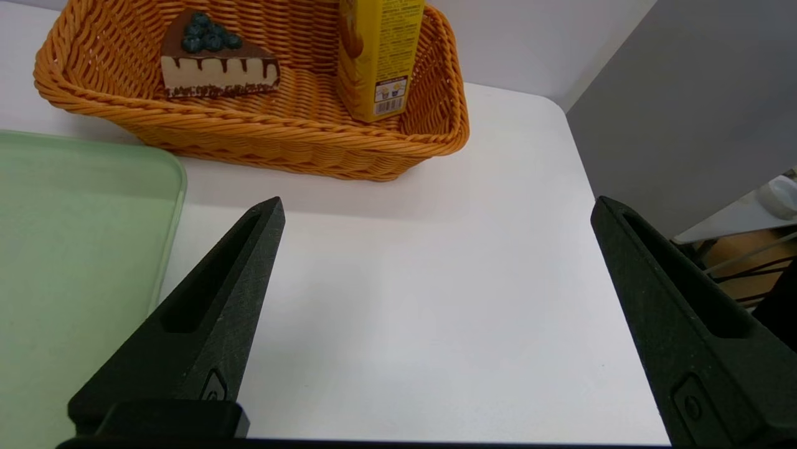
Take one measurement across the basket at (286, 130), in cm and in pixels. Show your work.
Real size ≈ 29.5 cm
Edge pixels: (34, 68), (464, 97)
Size in the image = √((464 − 34)² + (97 − 68)²) = 431 px
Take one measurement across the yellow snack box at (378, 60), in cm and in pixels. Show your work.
Real size ≈ 6.9 cm
Edge pixels: (339, 60), (414, 61)
Size in the image = √((414 − 339)² + (61 − 60)²) = 75 px
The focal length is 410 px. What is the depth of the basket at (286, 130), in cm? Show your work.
Depth = focal length × real size ÷ size in the image = 410 × 29.5 ÷ 431 = 28.1 cm
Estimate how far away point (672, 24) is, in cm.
49.5
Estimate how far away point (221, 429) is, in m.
0.06
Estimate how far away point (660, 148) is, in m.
0.65
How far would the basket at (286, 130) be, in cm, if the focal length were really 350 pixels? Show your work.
Depth = focal length × real size ÷ size in the image = 350 × 29.5 ÷ 431 = 24.0 cm
